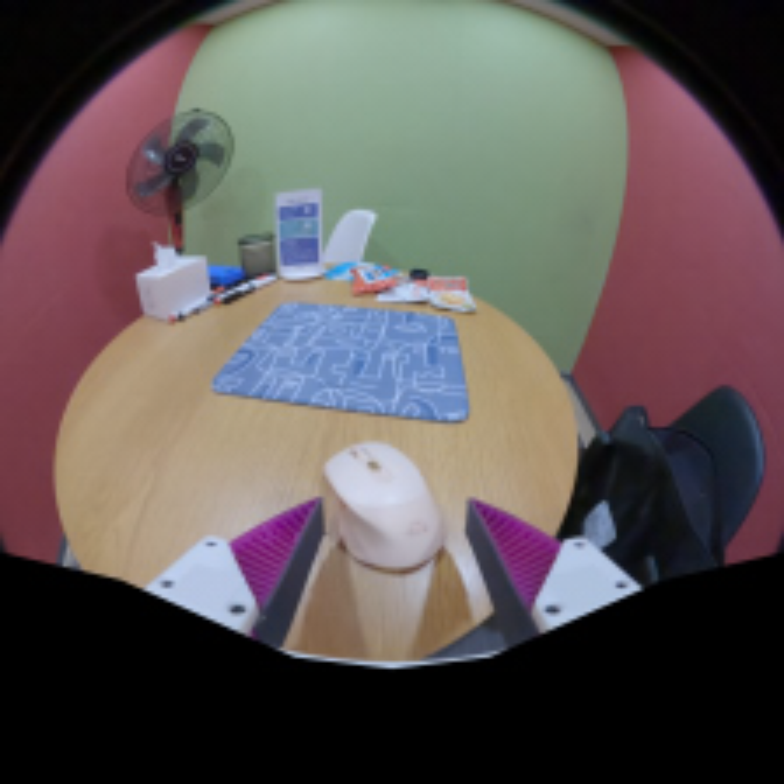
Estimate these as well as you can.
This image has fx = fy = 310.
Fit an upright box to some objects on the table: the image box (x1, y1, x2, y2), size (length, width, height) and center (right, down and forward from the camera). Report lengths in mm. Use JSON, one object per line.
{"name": "white computer mouse", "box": [326, 441, 444, 570], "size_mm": [98, 63, 41], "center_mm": [-10, 81, 208]}

